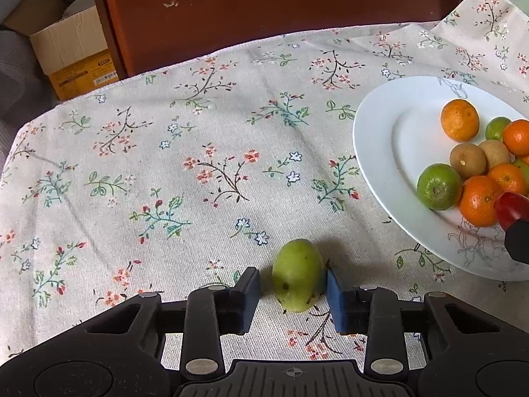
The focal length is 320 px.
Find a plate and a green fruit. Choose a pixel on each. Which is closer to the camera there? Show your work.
Plate: at (384, 134), depth ≈ 22.5 cm
Green fruit: at (298, 275), depth ≈ 14.8 cm
Depths: 14.8 < 22.5
Closer: green fruit
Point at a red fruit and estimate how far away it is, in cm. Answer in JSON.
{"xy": [516, 208], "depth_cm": 11.9}
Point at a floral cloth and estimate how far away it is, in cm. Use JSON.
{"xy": [167, 168], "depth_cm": 21.3}
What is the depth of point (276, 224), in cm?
19.0
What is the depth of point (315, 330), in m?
0.154
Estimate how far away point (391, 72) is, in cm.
28.3
